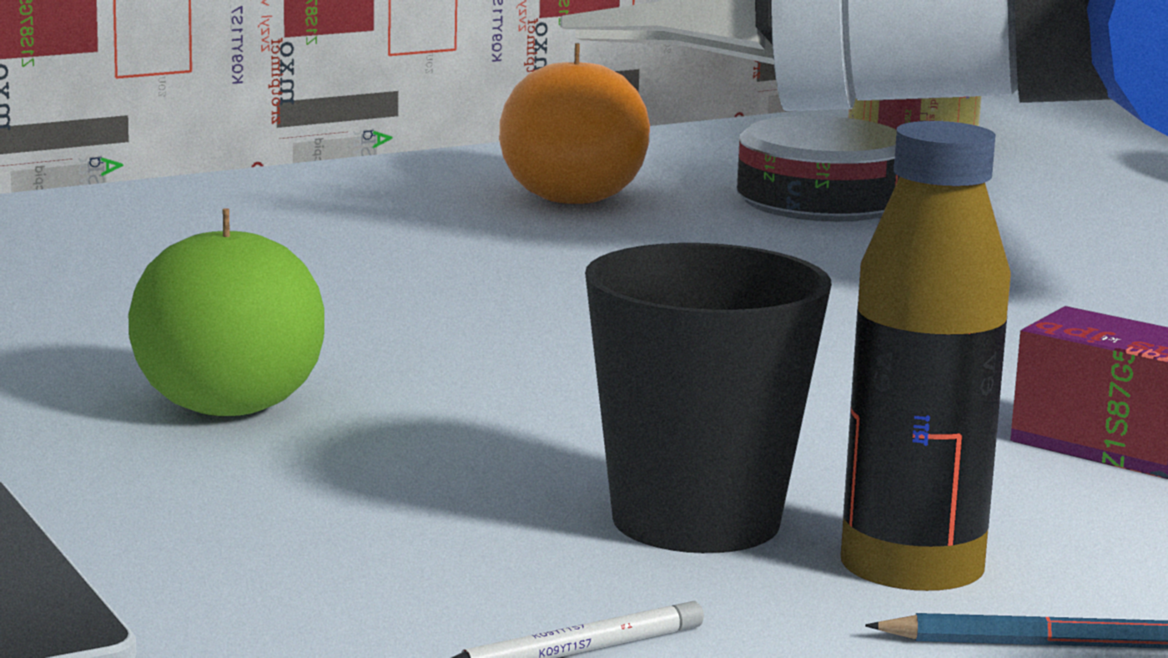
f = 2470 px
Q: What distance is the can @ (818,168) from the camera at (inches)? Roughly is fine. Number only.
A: 47
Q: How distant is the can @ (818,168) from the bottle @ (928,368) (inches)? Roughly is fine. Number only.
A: 18
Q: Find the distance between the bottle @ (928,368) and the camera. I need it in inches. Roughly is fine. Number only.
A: 30
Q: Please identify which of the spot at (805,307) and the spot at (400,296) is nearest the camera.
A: spot at (805,307)
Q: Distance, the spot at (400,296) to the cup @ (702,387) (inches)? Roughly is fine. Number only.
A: 12
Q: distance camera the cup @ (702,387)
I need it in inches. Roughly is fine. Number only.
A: 30
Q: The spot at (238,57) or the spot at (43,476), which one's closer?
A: spot at (43,476)
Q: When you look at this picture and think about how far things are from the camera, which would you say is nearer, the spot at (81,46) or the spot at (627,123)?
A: spot at (627,123)
